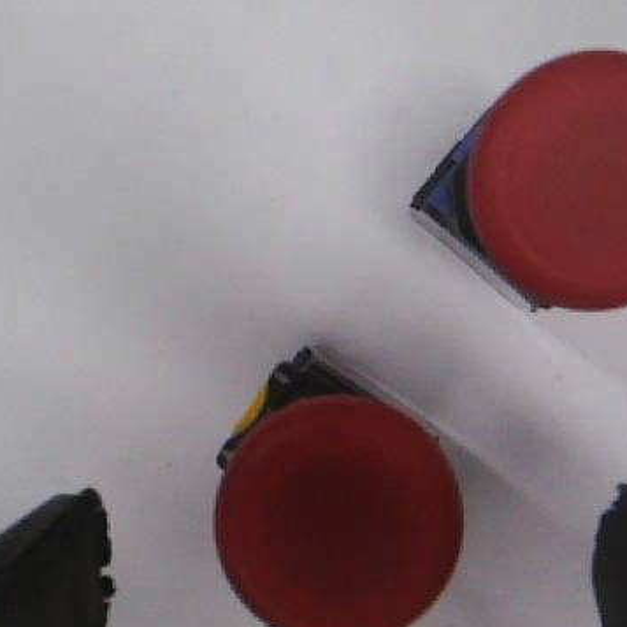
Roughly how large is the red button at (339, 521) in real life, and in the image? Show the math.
Actual size ≈ 3.8 cm
Endpoints: (235, 451), (441, 589)
Apparent size = sqrt((441 - 235)^2 + (589 - 451)^2) = 248 px
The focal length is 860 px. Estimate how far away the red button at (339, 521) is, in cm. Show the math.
Depth = focal length * actual size / apparent size = 860 * 3.8 / 248 = 13.2 cm
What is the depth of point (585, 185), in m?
0.13
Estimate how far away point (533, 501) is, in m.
0.21
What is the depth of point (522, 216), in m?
0.13
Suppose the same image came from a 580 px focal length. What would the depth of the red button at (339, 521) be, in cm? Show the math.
Depth = focal length * actual size / apparent size = 580 * 3.8 / 248 = 8.9 cm
